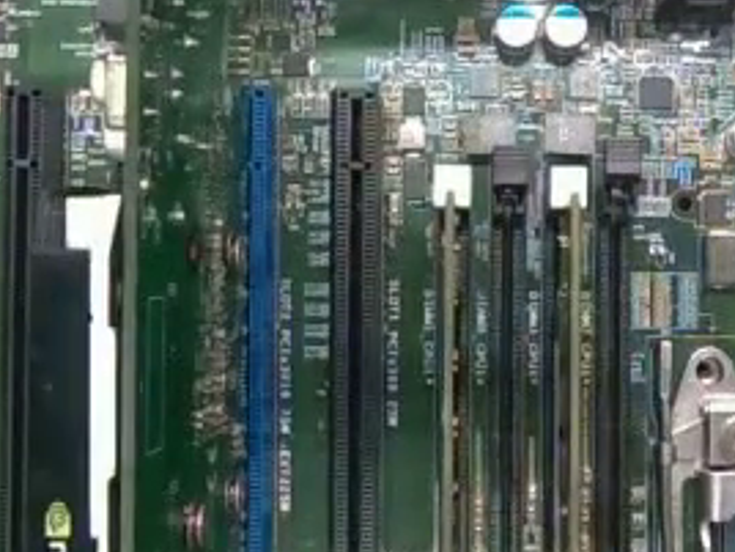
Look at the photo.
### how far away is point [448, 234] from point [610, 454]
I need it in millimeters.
54

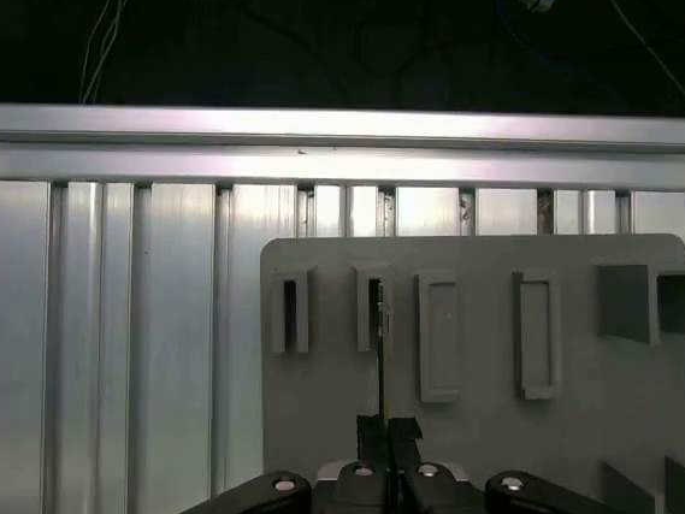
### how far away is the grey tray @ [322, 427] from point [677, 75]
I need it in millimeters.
1264

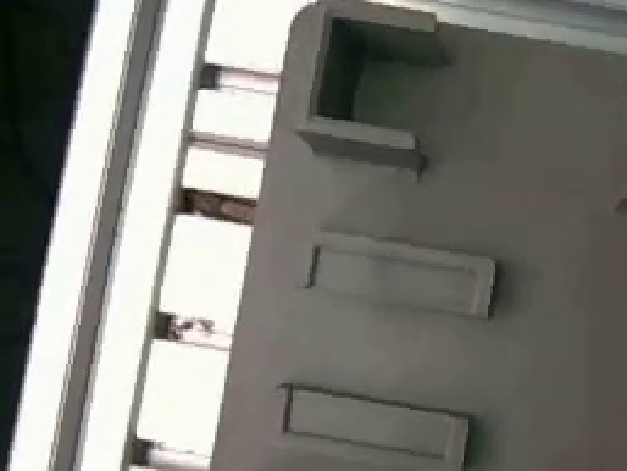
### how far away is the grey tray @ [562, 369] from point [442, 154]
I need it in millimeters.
75

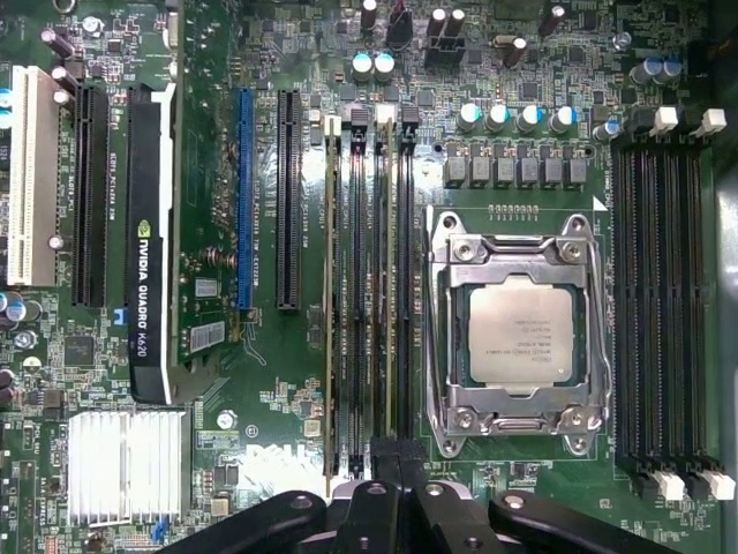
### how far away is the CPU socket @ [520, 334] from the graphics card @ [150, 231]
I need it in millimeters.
142

